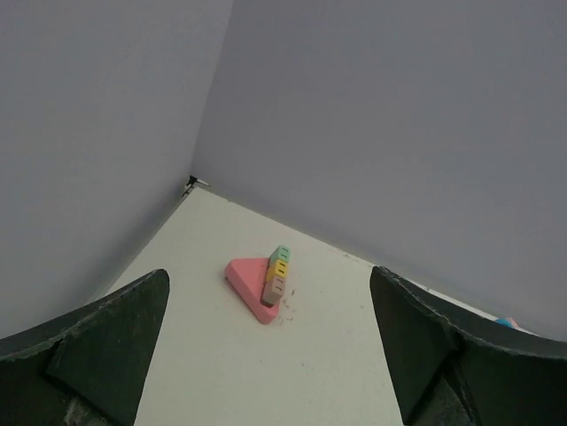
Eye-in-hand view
Give me the depth of pixel column 362, row 86. Tell me briefly.
Answer:
Approximately 0.705 m.
depth of pixel column 493, row 66
Tell me briefly.
Answer:
0.639 m from the camera.
Which one is less deep in the scene, pixel column 71, row 398 or pixel column 159, row 316? Tell me briefly.
Answer:
Pixel column 71, row 398, it seems.
Report the depth value at pixel column 291, row 235. Tell me briefly.
Answer:
It's roughly 0.860 m from the lens.
So is pixel column 237, row 37 further from the camera than 2 m, would you say? Write 1 for yes and 0 for no.
Answer:
0
Along the viewing direction, how far away is pixel column 194, row 145? Tell me briefly.
Answer:
0.850 m.
What is the true 3D distance from pixel column 493, row 66 to pixel column 237, row 37? Tell me briefly.
Answer:
Roughly 0.500 m in a straight line.
Pixel column 362, row 86 and pixel column 71, row 398: distance? Tell me briefly.
Answer:
Somewhere around 0.725 m.
